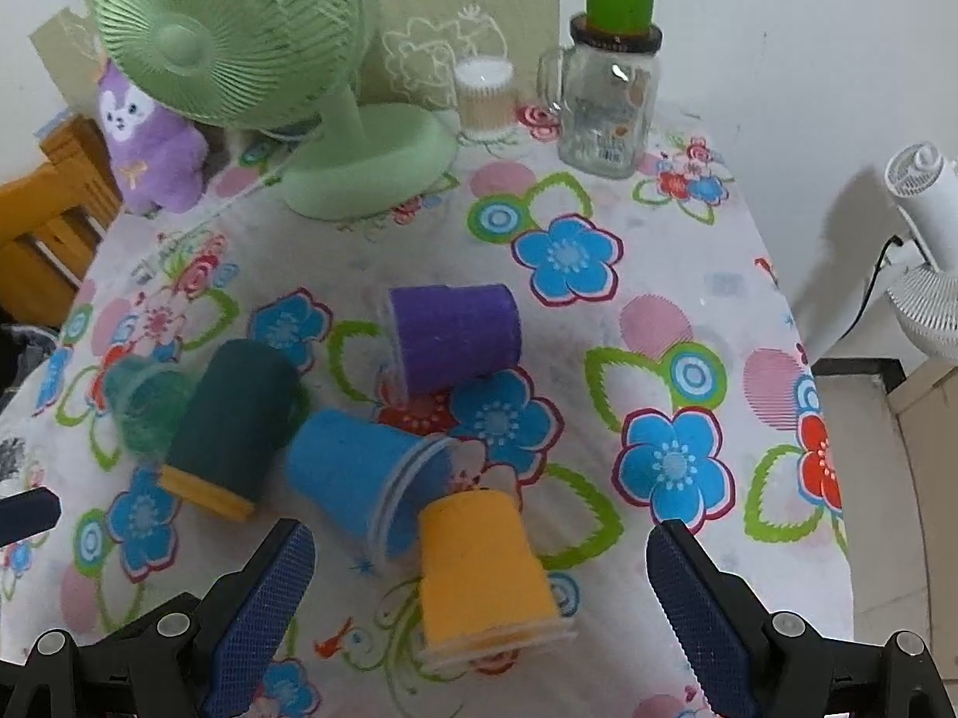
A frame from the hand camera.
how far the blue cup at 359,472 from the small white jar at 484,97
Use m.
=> 0.348
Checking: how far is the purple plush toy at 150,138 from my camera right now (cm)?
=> 34.7
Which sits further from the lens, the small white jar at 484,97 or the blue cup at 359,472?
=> small white jar
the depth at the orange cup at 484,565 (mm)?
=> 206
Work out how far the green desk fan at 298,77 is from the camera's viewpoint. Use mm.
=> 229
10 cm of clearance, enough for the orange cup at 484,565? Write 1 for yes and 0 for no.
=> 1
